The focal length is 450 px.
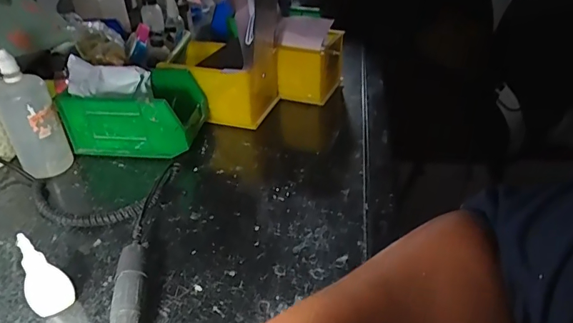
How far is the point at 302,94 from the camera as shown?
779 mm

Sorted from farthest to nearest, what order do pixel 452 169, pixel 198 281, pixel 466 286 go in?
pixel 452 169 → pixel 198 281 → pixel 466 286

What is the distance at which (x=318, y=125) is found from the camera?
70.5cm

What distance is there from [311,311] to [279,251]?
0.180m

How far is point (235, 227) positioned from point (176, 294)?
98mm

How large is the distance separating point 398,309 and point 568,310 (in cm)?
10.8

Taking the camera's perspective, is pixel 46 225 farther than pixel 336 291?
Yes

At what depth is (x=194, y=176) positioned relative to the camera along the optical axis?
1.874 ft

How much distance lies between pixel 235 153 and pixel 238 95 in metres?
0.081

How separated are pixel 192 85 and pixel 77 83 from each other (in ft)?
0.486

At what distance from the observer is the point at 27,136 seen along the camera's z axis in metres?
0.548

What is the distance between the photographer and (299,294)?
0.414m

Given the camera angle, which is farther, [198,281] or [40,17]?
[40,17]

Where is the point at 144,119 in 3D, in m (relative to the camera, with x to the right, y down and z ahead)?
(-0.181, -0.053, 0.578)

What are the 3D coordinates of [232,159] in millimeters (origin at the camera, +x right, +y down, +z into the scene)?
(-72, -2, 607)

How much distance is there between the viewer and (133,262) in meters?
0.415

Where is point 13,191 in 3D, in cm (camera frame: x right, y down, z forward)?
(-35.7, 4.0, 59.1)

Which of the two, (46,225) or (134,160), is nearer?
(46,225)

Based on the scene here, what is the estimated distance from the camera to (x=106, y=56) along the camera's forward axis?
67.7 cm

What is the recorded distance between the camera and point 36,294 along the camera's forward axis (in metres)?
0.394

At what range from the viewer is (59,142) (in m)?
0.584

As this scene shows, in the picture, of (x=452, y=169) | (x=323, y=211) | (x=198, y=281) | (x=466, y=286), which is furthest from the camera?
(x=452, y=169)

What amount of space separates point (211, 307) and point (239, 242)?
0.081 meters
